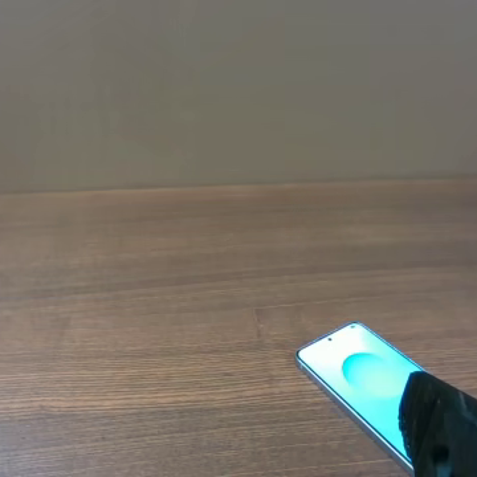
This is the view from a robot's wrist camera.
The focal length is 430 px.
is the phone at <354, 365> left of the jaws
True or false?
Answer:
False.
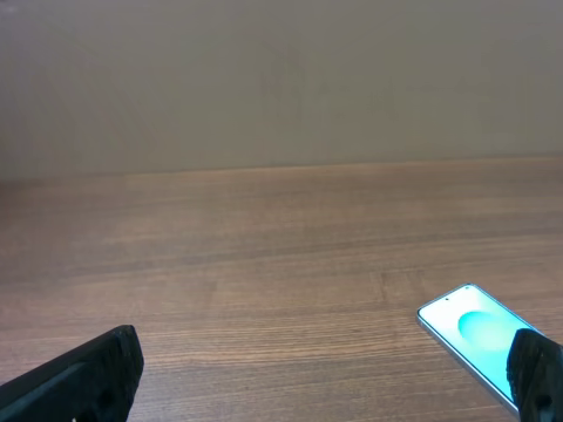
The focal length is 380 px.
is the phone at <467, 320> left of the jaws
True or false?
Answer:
False.
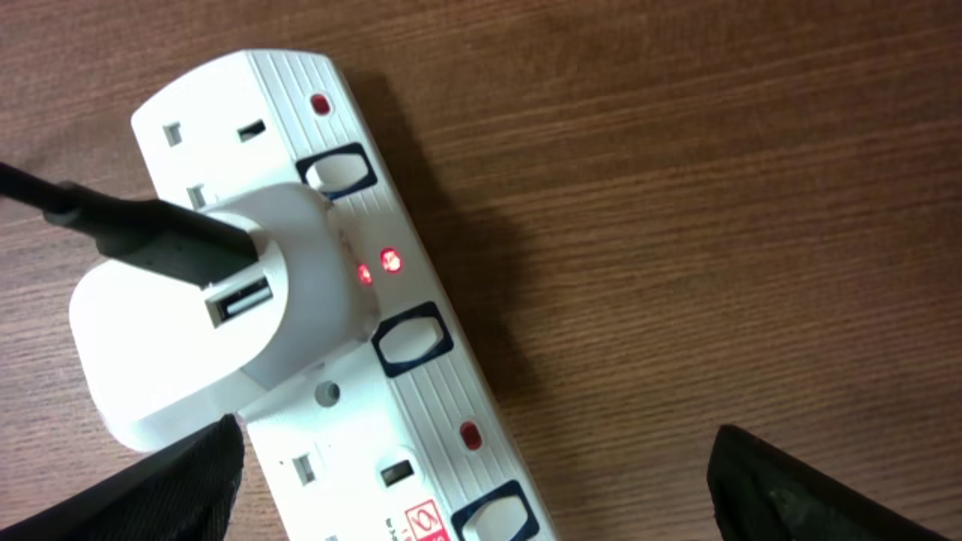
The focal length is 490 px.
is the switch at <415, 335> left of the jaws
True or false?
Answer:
True.
